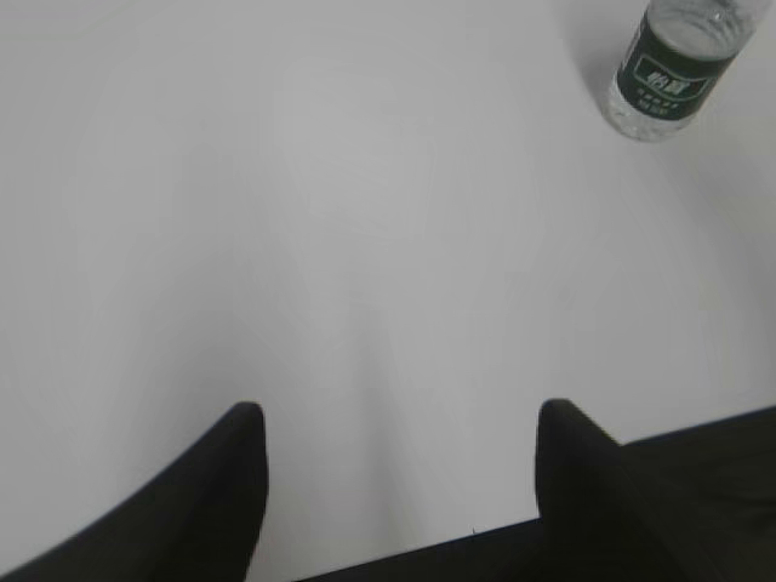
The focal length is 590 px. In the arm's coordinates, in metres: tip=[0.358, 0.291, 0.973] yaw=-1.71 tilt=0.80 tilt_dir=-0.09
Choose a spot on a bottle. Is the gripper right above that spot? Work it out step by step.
Bottle: at (669, 67)
Going straight down, the gripper lands at: (412, 511)
Offset right in the image ≈ 0.149 m
Offset up in the image ≈ 0.235 m
Image right, in the arm's axes = (cos(yaw), sin(yaw)) = (cos(-1.71), sin(-1.71)) = (-0.139, -0.990)
Image up, in the arm's axes = (-sin(yaw), cos(yaw)) = (0.990, -0.139)
Move = offset right * image right + offset up * image up = 0.149 * (-0.139, -0.990) + 0.235 * (0.990, -0.139) = (0.212, -0.180) m
Target = tip + move = (0.358, 0.291) + (0.212, -0.180) = (0.570, 0.111) m
Distance to move = sqrt(0.212^2 + (-0.180)^2) = 0.278 m
Lined up (within 0.02 m)? 0.278 >= 0.02, so no
